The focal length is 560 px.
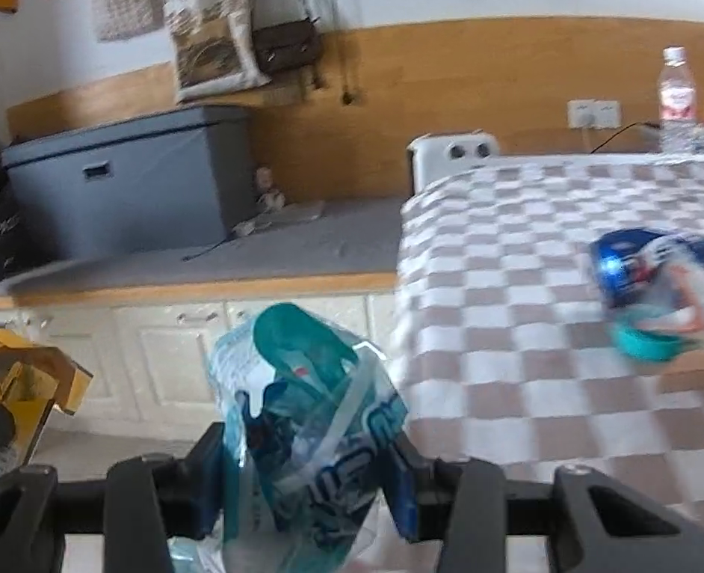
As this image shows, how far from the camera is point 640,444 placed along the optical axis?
266 mm

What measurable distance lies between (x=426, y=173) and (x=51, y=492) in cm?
130.1

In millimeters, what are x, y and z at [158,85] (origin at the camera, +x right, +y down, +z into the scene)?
(-646, -688, 1728)

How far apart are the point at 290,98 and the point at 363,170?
1.070 feet

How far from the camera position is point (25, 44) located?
5.649 feet

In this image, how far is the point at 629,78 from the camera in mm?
1514

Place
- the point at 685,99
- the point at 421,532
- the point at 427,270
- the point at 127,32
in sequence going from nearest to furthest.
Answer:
the point at 421,532
the point at 427,270
the point at 685,99
the point at 127,32

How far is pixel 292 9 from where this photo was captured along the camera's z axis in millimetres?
1573

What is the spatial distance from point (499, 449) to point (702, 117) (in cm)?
174.7

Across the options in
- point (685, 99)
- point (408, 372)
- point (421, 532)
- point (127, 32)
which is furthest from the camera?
point (127, 32)

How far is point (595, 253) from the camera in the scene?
1.356 ft

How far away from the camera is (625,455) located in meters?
0.260

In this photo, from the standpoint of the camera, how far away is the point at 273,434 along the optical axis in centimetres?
11.2

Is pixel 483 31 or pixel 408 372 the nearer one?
pixel 408 372

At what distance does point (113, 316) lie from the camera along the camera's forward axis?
55.43 inches

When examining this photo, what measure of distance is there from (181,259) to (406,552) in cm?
131.9

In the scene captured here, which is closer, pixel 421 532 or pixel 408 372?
pixel 421 532

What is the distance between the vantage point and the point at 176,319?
4.529 ft

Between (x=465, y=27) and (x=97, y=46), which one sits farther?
(x=97, y=46)

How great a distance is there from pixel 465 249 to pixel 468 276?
0.266ft

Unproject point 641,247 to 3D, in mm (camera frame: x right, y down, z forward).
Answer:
(224, -31, 388)

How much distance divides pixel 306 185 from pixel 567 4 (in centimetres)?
103.3

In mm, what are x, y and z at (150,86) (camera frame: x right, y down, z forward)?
(-678, -690, 1732)
